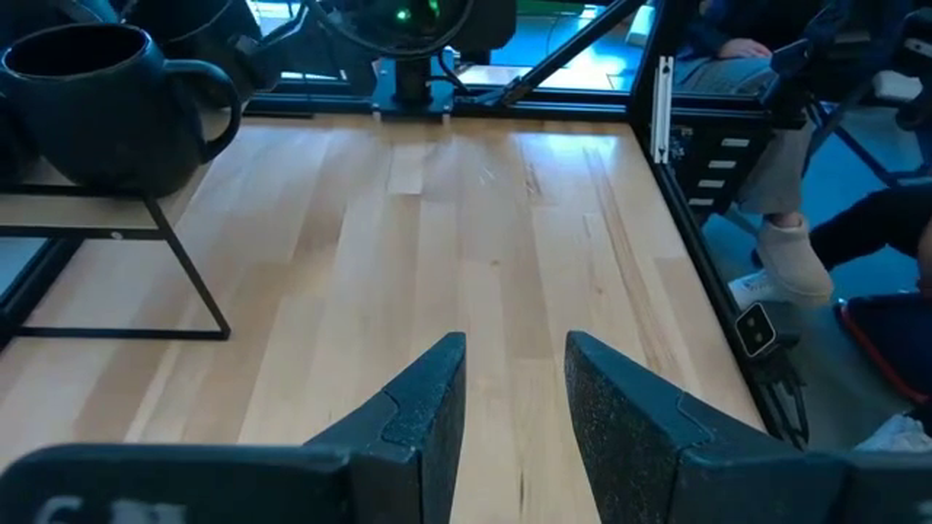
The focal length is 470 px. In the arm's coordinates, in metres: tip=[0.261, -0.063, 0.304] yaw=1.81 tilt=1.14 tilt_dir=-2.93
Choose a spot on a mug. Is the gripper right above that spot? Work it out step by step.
Mug: at (102, 101)
Going straight down, the gripper lands: below the image
Gap right in the image ≈ -0.245 m
Gap up in the image ≈ 0.224 m
Image right, in the arm's axes = (cos(yaw), sin(yaw)) = (cos(1.81), sin(1.81)) = (-0.237, 0.972)
Image up, in the arm's axes = (-sin(yaw), cos(yaw)) = (-0.972, -0.237)
Move = gap right · image right + gap up · image up = -0.245 · (-0.237, 0.972) + 0.224 · (-0.972, -0.237) = (-0.160, -0.291) m
Target = tip + move = (0.261, -0.063) + (-0.160, -0.291) = (0.101, -0.354) m
Length of the move = √((-0.160)² + (-0.291)²) = 0.332 m
Lined up (within 0.02 m)? 0.332 ≥ 0.02, so no
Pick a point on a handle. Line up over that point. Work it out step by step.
Handle: at (179, 67)
Going straight down, the gripper lands: below the image
Gap right in the image ≈ -0.218 m
Gap up in the image ≈ 0.275 m
Image right, in the arm's axes = (cos(yaw), sin(yaw)) = (cos(1.81), sin(1.81)) = (-0.237, 0.972)
Image up, in the arm's axes = (-sin(yaw), cos(yaw)) = (-0.972, -0.237)
Move = gap right · image right + gap up · image up = -0.218 · (-0.237, 0.972) + 0.275 · (-0.972, -0.237) = (-0.216, -0.277) m
Target = tip + move = (0.261, -0.063) + (-0.216, -0.277) = (0.045, -0.340) m
Length of the move = √((-0.216)² + (-0.277)²) = 0.351 m
Lined up before moving (within 0.02 m)? 0.351 ≥ 0.02, so no
